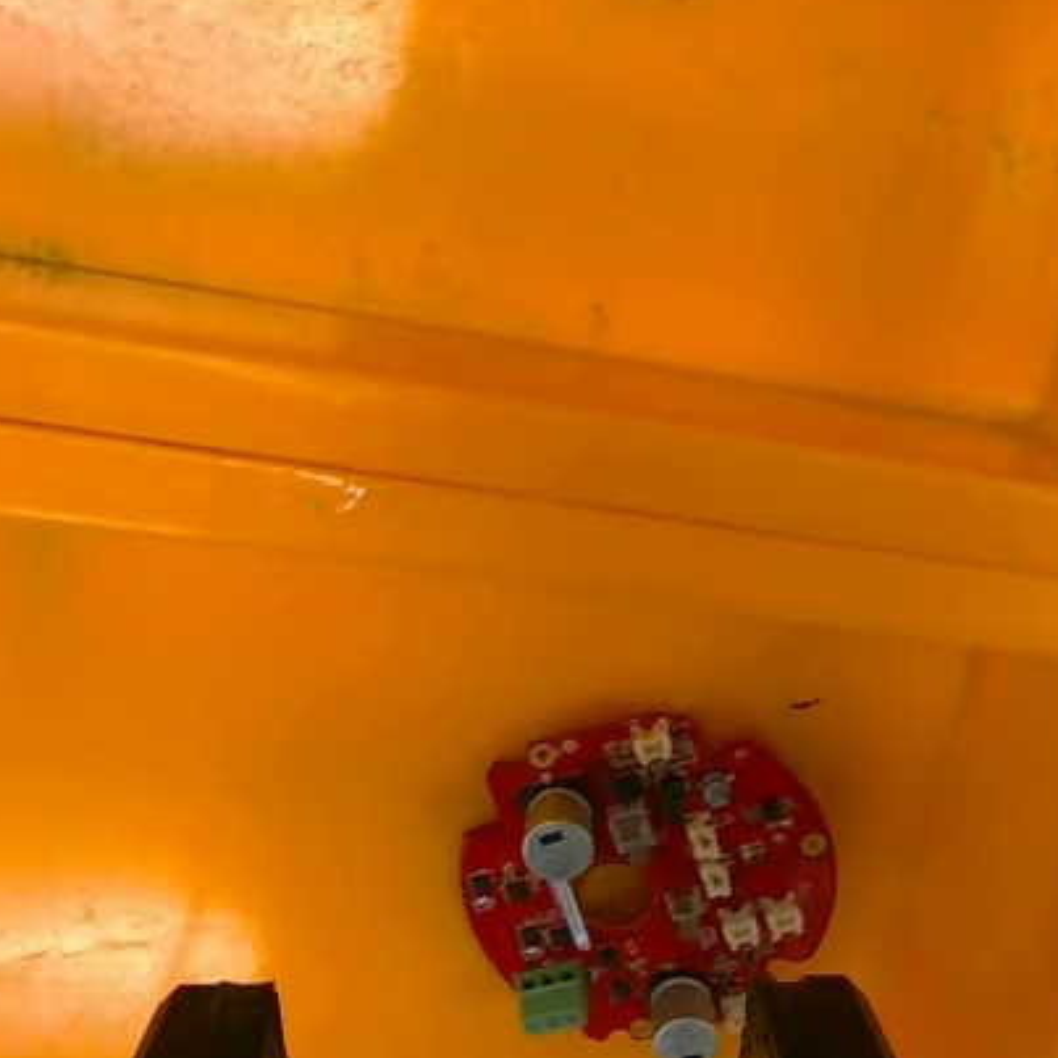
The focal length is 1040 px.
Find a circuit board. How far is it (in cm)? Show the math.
Pixel: (731, 862)
Endpoints: (463, 890), (834, 859)
Size in pixels = √((834 - 463)² + (890 - 859)²) = 372 px
Actual size ≈ 9.1 cm
Distance = focal length · actual size / size in pixels = 1040 · 9.1 / 372 = 25.4 cm
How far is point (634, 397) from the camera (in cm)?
21.1
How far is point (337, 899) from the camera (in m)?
0.256
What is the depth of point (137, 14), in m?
0.201
